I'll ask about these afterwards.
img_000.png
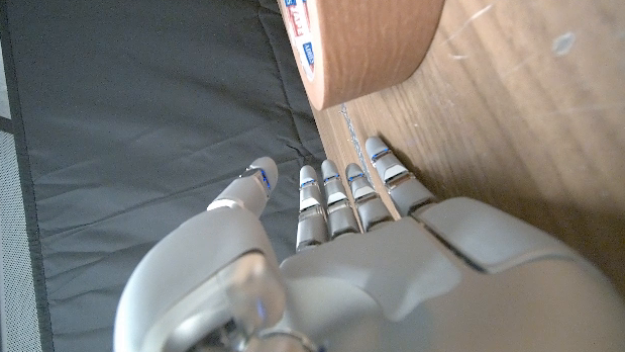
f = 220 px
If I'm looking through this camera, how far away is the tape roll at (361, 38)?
90 mm
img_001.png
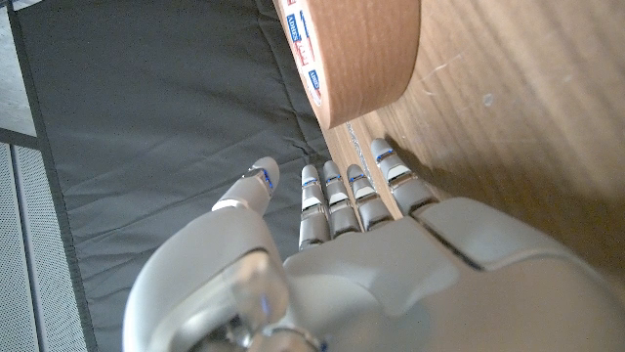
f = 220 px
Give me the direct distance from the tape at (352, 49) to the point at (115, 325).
897 mm
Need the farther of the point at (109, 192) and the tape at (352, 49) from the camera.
the point at (109, 192)
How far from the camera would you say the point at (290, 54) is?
642 mm
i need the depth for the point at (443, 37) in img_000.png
96 mm
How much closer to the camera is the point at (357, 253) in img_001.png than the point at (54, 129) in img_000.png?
562 mm
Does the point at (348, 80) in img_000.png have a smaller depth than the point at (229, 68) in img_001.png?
yes
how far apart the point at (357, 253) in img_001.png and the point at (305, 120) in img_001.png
587 mm
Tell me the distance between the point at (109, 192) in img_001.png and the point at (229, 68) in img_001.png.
501 mm
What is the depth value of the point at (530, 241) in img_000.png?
57 mm
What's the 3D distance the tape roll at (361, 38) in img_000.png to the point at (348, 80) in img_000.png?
18 mm
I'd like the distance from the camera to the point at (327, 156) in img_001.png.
604 mm
